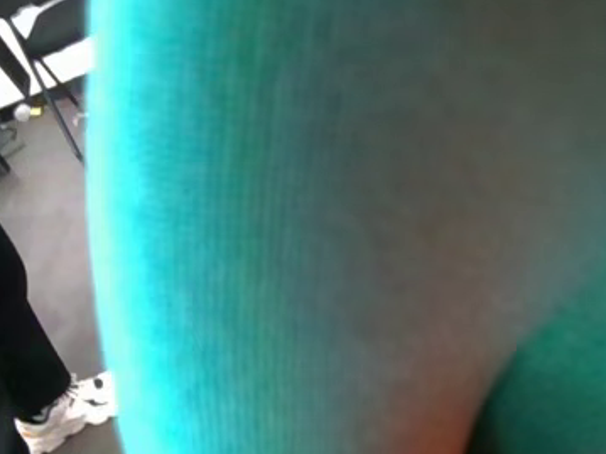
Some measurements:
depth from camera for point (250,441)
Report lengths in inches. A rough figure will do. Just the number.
2
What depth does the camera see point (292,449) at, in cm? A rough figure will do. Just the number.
6
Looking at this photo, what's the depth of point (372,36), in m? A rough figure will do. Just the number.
0.05
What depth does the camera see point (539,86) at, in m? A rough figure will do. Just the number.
0.05
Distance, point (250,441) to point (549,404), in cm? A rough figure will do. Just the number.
3
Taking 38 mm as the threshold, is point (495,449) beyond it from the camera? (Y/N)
Y
